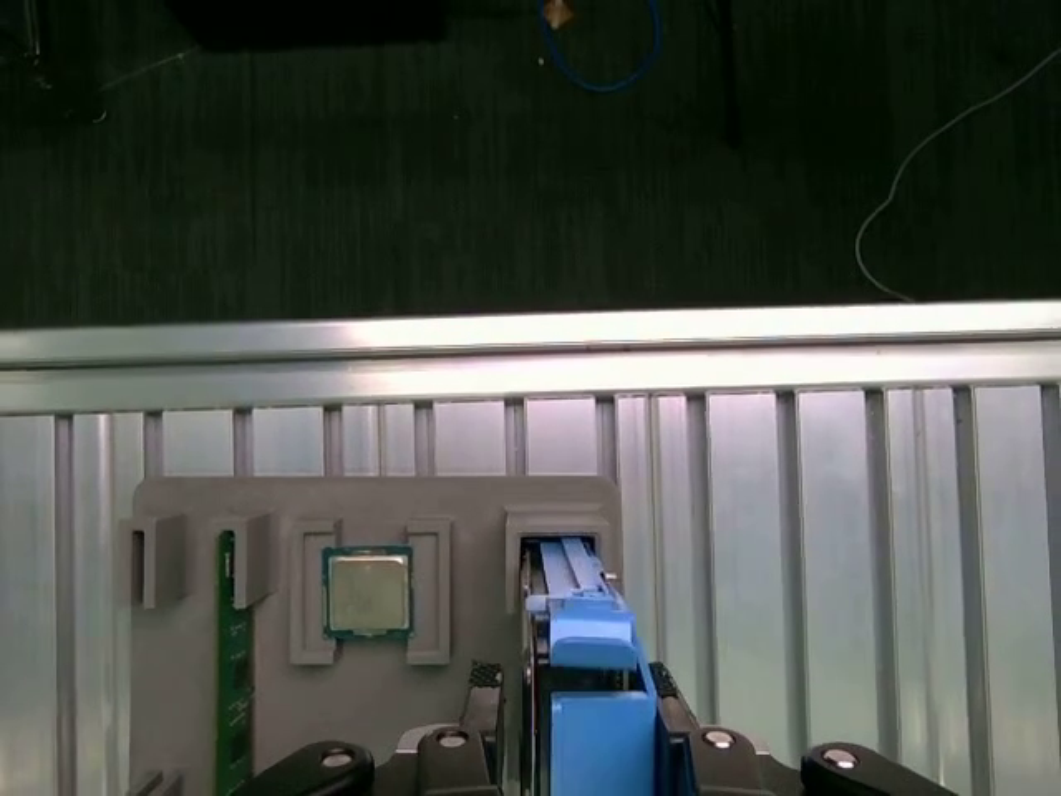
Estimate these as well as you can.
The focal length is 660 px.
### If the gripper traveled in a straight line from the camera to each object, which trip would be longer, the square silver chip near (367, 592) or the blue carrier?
the square silver chip

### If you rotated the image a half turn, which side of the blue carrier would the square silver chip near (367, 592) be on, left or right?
right

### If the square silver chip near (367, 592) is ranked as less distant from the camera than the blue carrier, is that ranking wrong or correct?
wrong

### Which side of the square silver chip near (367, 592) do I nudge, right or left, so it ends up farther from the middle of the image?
right

